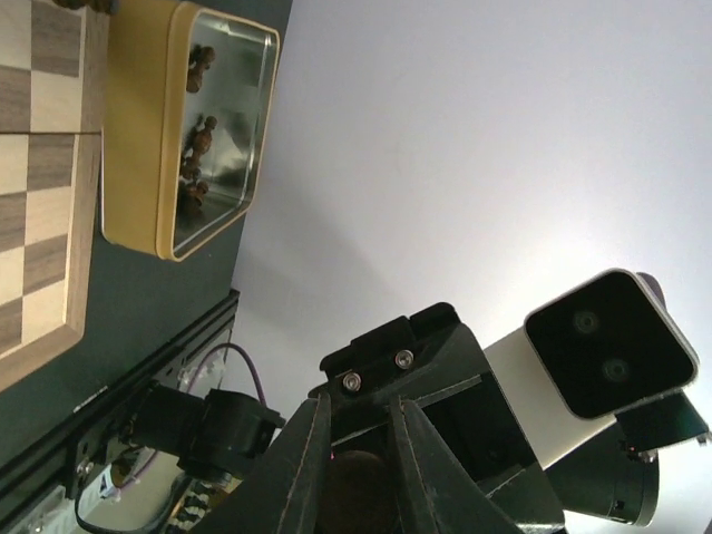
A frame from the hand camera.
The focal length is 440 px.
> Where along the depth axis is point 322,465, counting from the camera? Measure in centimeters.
7.3cm
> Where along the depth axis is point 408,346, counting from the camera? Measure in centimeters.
17.0cm
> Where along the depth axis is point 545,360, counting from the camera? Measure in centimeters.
16.3cm
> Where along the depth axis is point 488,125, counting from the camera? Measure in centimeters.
66.2cm
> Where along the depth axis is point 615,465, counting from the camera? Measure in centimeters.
20.2cm
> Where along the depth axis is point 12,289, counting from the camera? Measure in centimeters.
22.6cm
